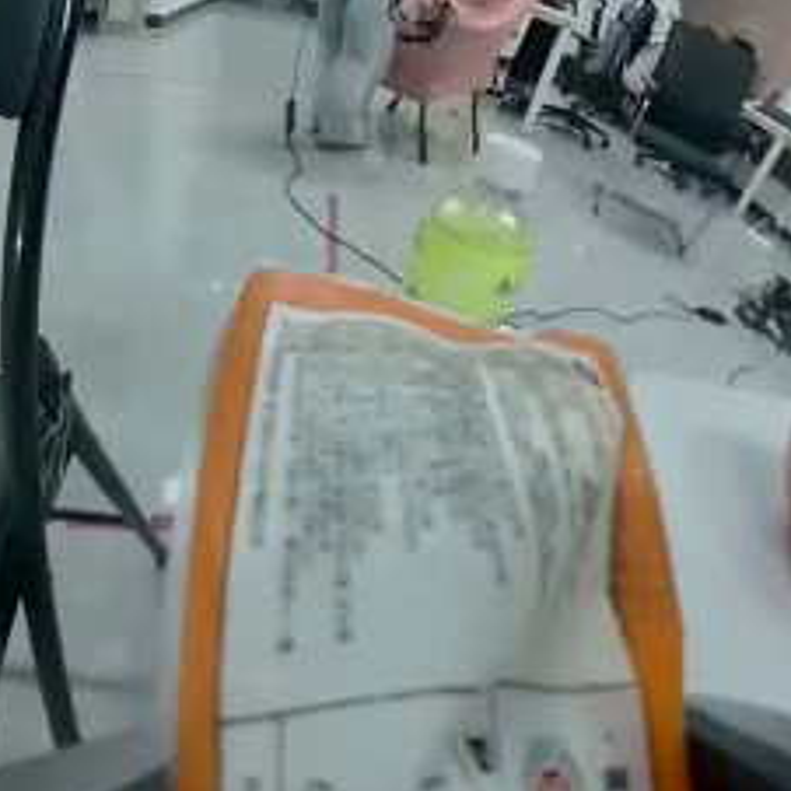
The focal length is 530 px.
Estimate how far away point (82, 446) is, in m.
0.355
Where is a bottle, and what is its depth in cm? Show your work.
Location: (470, 257)
Endpoints: (430, 213), (525, 237)
Apparent size = √((525 − 430)² + (237 − 213)²) = 98 px
True size ≈ 4.9 cm
Distance from the camera = focal length × true size ÷ apparent size = 530 × 4.9 ÷ 98 = 26.5 cm
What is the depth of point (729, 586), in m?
0.406
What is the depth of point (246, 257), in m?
1.220
